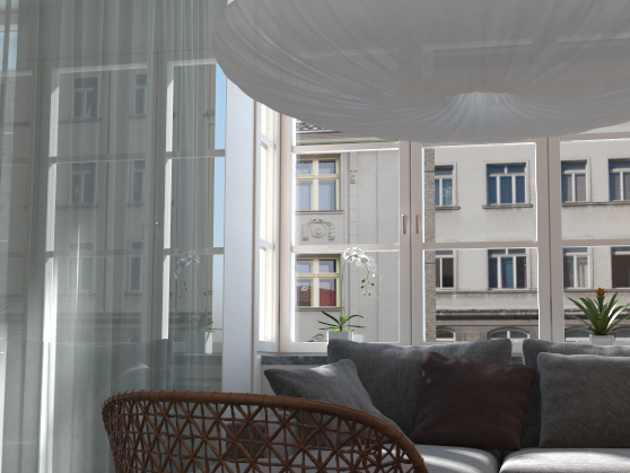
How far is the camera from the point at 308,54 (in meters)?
2.41

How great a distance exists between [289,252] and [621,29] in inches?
124

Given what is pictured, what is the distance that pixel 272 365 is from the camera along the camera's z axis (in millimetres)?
4830

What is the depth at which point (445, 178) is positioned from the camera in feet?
205

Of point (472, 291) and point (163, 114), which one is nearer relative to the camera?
point (163, 114)

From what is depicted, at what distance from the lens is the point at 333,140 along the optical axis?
64632 millimetres

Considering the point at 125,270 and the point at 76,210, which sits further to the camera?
the point at 125,270

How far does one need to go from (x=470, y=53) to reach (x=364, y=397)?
218cm

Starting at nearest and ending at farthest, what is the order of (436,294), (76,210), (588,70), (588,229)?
(588,70) → (76,210) → (588,229) → (436,294)

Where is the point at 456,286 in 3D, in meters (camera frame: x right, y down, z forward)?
(8.74, 3.07, 61.56)

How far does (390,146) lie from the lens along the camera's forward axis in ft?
17.0

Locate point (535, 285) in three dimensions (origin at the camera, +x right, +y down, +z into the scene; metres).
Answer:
(13.14, 2.90, 59.40)

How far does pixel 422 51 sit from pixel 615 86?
55 cm

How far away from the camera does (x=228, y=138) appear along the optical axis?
4.40 m

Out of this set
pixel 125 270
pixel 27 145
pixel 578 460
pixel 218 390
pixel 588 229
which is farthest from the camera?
pixel 588 229

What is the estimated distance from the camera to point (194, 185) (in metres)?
3.94

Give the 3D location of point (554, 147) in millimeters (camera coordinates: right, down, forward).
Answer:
(1196, -444, 4992)

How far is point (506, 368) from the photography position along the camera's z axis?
4.20m

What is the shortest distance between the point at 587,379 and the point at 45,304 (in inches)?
91.1

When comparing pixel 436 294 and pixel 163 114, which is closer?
pixel 163 114

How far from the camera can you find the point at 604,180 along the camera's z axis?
191ft

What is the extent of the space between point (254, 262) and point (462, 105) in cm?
208

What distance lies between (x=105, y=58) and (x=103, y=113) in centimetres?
18
